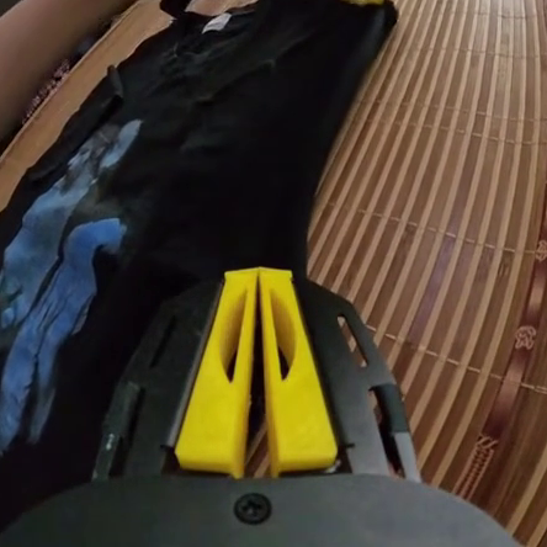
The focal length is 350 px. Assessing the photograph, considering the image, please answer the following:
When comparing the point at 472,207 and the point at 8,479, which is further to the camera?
the point at 8,479

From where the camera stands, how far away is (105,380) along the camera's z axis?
0.391m

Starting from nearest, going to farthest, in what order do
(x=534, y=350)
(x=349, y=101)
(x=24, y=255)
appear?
(x=534, y=350)
(x=349, y=101)
(x=24, y=255)

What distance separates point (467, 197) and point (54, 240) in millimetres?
657

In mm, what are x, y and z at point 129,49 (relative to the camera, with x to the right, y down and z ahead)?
(-491, -761, 974)

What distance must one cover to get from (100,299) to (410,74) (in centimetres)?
50.5

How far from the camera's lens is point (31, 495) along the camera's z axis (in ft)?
1.200

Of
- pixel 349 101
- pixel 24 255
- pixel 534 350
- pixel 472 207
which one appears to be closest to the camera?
pixel 534 350

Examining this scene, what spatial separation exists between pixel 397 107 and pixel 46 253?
2.100ft

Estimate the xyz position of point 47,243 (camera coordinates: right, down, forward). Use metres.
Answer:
(-0.439, -0.050, 0.589)

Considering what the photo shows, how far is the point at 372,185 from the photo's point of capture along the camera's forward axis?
12.81 inches

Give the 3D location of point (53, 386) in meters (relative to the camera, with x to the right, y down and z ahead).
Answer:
(-0.318, 0.174, 0.439)

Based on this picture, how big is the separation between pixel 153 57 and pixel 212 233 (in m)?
0.687

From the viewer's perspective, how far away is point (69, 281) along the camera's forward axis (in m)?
0.509

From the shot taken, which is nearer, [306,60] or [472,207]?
[472,207]

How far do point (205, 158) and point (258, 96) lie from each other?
122mm

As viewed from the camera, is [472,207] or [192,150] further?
[192,150]

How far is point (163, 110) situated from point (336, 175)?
42.6 centimetres

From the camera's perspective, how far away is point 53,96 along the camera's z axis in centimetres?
123.8

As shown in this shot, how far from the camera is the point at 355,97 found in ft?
1.267

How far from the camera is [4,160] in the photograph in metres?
1.171

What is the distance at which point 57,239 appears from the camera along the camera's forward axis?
22.37 inches

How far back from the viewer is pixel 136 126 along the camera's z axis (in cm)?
62.2
